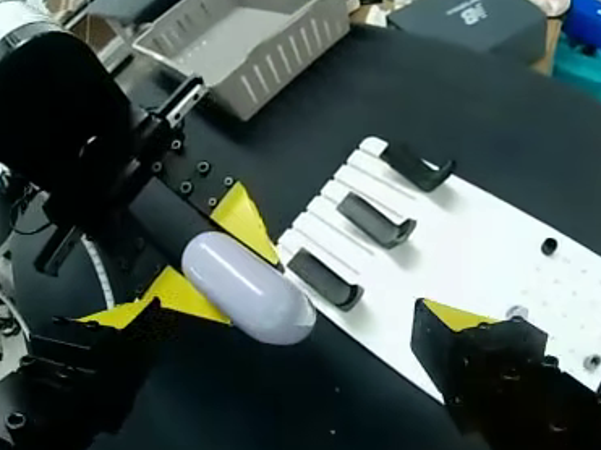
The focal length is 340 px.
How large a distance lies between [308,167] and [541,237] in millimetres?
232

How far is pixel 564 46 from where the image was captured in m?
0.793

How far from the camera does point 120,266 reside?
144 mm

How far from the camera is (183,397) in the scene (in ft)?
0.902

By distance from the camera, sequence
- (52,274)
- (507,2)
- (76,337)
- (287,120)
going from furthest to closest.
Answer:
(507,2), (287,120), (52,274), (76,337)

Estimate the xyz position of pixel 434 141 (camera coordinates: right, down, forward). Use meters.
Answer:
(0.132, -0.078, 0.307)

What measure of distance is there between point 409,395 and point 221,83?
1.142 ft

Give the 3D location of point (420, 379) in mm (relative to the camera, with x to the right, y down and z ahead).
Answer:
(85, 113, 218)

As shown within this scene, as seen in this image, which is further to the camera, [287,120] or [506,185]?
[287,120]

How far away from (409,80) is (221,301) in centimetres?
34.1

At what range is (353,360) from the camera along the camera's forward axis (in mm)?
248

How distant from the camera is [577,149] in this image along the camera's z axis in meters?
0.245

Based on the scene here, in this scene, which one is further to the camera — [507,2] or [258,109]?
[507,2]

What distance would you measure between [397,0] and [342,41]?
520 millimetres

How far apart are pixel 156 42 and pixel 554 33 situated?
962 millimetres

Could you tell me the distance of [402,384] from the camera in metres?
0.227

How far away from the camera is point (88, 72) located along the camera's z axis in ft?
0.401

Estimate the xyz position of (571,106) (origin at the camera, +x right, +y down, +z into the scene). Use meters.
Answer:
(0.291, -0.113, 0.264)

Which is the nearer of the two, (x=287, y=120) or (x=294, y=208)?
(x=294, y=208)

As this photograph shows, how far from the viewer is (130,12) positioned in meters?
0.965

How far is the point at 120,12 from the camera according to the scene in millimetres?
1042

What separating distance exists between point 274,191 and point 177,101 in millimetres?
185

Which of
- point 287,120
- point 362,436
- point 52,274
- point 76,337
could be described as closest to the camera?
point 76,337
